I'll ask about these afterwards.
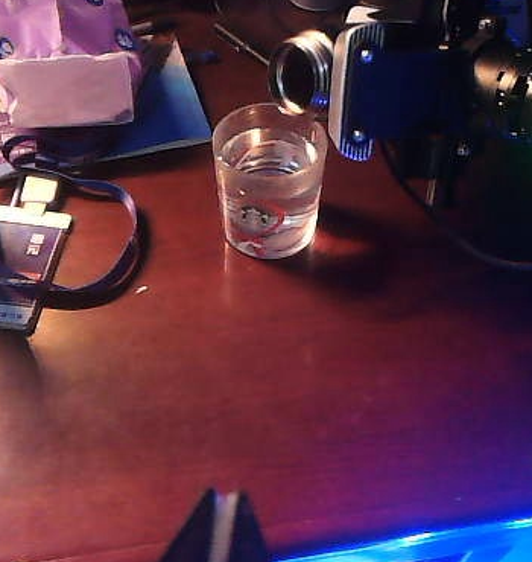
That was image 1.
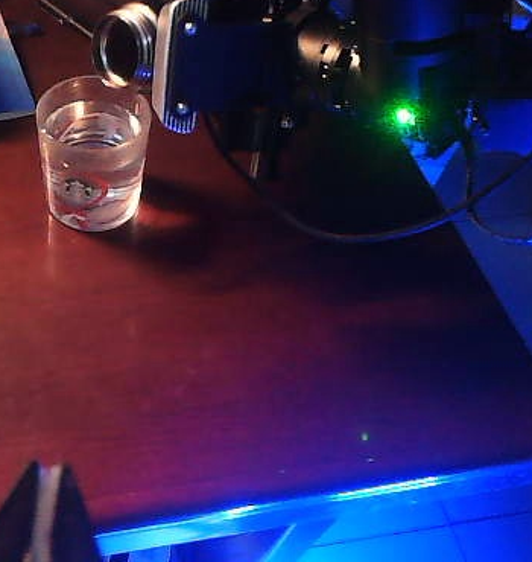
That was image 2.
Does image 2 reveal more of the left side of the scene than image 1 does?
No.
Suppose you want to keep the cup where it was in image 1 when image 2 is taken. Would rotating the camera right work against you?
Yes.
